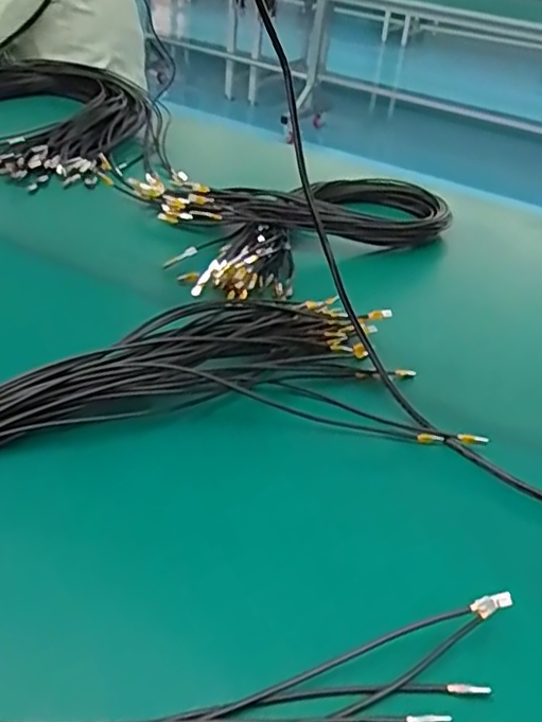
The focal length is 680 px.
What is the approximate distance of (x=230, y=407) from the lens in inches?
23.57

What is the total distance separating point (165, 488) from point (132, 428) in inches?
2.21

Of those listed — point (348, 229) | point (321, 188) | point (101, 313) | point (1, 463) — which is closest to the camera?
point (1, 463)

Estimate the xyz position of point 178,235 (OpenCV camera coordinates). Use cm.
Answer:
(-11.9, -16.3, 87.8)

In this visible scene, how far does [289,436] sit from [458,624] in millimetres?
216

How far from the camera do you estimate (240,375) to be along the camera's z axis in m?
0.612

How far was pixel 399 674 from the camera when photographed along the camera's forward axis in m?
0.414

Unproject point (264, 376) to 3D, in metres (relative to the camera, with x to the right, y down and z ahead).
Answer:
(-0.006, 0.014, 0.624)

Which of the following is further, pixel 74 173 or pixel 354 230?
pixel 74 173

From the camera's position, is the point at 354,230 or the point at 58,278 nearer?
the point at 58,278

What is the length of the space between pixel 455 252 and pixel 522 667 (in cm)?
63.4

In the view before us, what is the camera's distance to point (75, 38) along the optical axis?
158.1 centimetres

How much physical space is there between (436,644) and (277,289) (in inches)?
17.39

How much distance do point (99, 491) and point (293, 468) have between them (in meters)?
0.159

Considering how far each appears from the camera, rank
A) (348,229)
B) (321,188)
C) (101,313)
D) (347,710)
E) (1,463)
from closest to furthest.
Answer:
1. (347,710)
2. (1,463)
3. (101,313)
4. (348,229)
5. (321,188)

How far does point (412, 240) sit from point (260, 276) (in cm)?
27.9

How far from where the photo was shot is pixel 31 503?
0.543m

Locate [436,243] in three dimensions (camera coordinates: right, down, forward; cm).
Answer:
(23.8, -17.0, 95.8)

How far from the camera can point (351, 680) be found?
0.410 m

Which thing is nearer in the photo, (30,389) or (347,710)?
(347,710)

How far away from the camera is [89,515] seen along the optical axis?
55.8 centimetres

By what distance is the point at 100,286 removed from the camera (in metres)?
0.771

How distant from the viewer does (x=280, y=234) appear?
2.772ft
